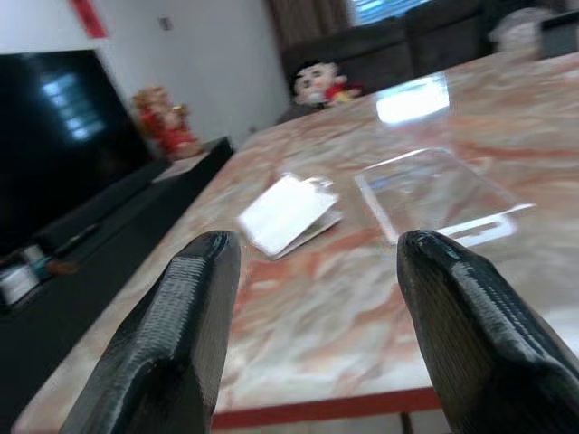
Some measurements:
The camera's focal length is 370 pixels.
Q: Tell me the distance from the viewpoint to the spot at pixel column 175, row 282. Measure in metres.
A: Approximately 0.067 m
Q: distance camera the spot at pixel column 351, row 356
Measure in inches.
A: Approximately 8.7 in
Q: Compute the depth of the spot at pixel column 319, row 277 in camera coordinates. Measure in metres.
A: Approximately 0.304 m
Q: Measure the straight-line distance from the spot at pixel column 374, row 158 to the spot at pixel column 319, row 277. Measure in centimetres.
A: Approximately 24.7 cm
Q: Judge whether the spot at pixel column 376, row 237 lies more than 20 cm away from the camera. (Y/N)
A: Y
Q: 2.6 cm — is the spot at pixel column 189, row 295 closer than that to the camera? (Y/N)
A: N
